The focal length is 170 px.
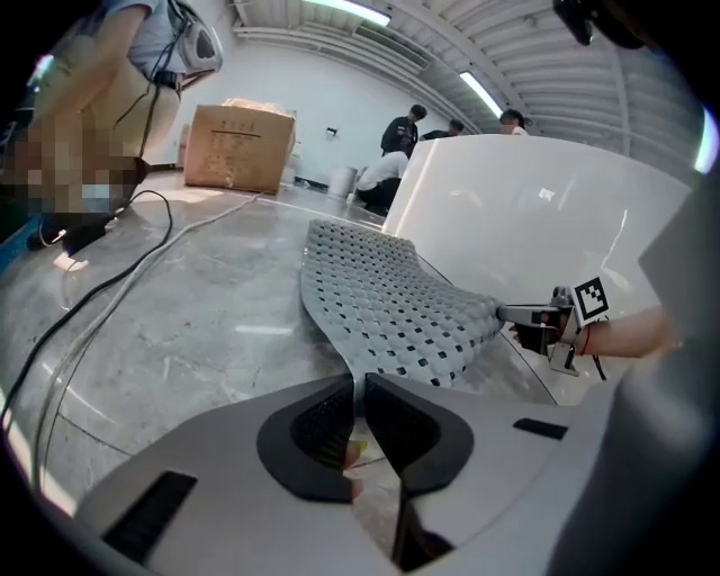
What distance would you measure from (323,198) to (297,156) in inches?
55.16

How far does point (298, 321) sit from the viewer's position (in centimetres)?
20.0

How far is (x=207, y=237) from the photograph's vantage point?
0.279 metres

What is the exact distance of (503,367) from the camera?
0.835ft

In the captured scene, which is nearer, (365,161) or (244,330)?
(244,330)

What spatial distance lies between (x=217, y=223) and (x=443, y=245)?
0.743 metres

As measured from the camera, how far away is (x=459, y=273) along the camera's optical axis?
537 mm

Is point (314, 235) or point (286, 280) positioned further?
point (314, 235)

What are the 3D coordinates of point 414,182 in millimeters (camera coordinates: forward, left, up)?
(804, -301, 574)

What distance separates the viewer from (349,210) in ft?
3.958

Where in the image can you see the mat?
(394, 298)

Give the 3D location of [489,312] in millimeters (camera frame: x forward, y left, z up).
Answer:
(250, -227, -40)

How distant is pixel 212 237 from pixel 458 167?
0.852 m

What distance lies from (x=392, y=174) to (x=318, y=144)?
2037mm

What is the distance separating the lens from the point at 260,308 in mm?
193

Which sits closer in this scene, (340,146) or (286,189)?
(286,189)

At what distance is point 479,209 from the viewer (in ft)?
1.541

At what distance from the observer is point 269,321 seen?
18.4cm
